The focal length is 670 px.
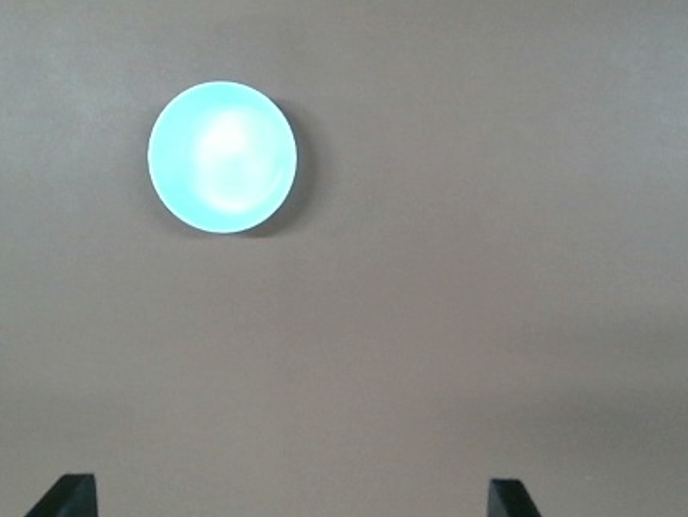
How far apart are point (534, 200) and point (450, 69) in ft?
0.429

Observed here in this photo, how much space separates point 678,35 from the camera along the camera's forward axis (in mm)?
542

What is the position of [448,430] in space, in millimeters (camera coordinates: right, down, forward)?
(93, 152, 592)

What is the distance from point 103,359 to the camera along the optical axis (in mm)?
599

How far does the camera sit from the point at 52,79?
569 mm

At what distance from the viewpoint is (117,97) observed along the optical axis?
0.569m

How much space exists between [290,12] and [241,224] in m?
0.182

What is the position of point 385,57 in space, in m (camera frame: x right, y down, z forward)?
(0.034, -0.169, 0.555)

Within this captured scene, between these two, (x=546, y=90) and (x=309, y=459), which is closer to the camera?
(x=546, y=90)

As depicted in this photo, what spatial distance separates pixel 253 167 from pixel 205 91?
0.073m

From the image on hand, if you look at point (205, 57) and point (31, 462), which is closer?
point (205, 57)

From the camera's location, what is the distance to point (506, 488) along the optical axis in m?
0.143

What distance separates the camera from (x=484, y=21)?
547 mm

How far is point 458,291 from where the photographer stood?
1.890 ft

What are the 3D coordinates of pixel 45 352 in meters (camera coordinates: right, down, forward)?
(-0.271, 0.085, 0.600)

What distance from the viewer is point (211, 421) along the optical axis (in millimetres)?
601

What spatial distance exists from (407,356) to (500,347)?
0.081 m

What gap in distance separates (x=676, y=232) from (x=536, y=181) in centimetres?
12.8

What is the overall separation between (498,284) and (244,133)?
252 mm

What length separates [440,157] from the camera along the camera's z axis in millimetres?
563

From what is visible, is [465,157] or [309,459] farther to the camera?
[309,459]
